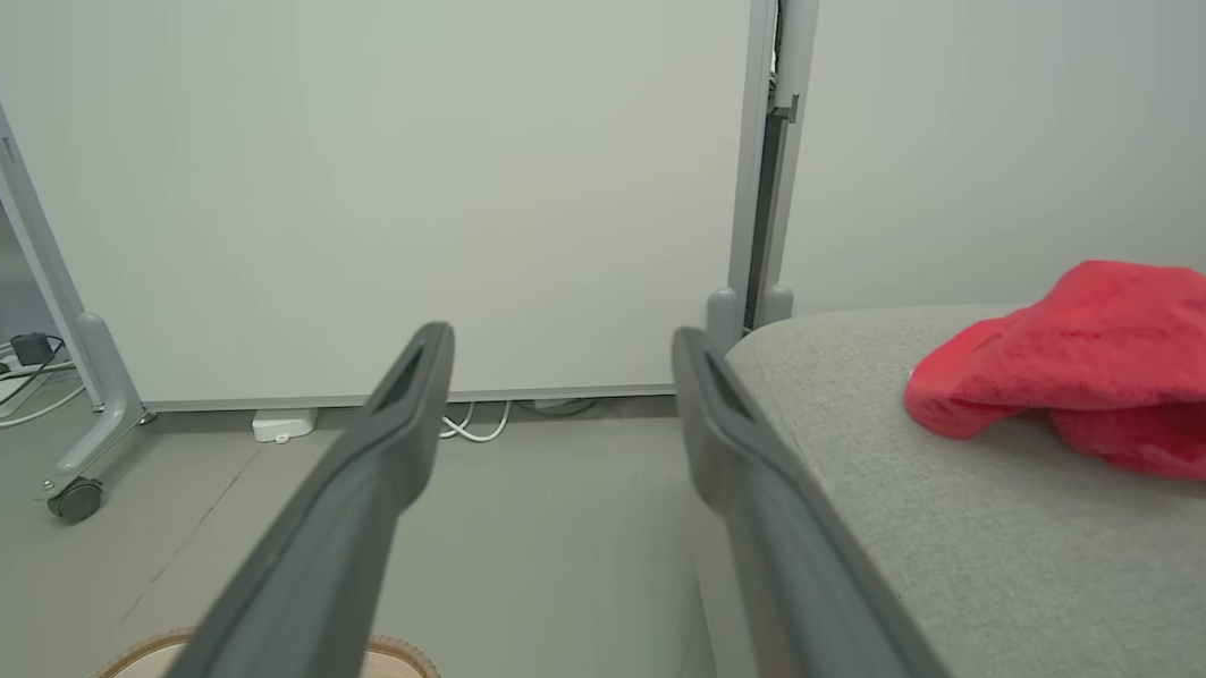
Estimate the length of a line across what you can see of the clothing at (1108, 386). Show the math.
Physical span ~ 9.9 cm
Endpoints: (1098, 457), (1128, 263)
Span in the image = sqrt((1128 - 1098)**2 + (457 - 263)**2) = 196 px
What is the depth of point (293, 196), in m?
0.73
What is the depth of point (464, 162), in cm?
71.4
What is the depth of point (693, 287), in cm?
79.1
